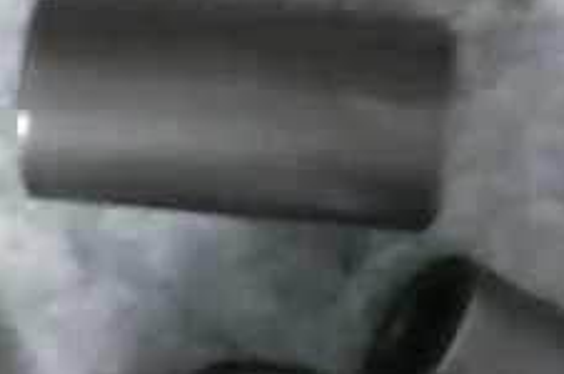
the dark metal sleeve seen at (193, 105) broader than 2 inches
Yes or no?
No.

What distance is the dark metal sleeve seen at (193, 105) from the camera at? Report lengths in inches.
3.5 inches.

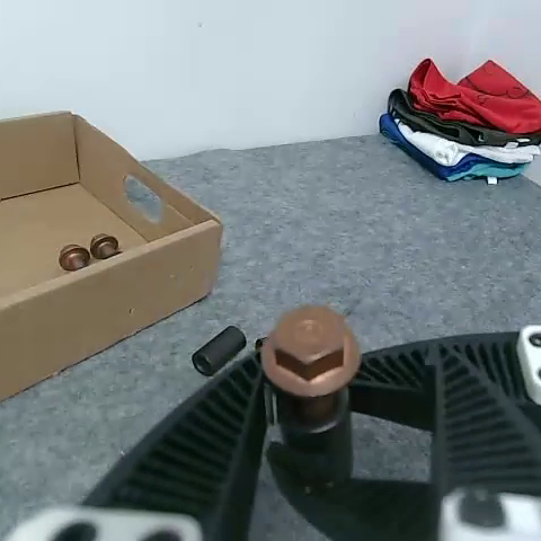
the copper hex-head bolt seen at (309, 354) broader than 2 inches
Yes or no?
No.

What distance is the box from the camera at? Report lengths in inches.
16.9 inches.

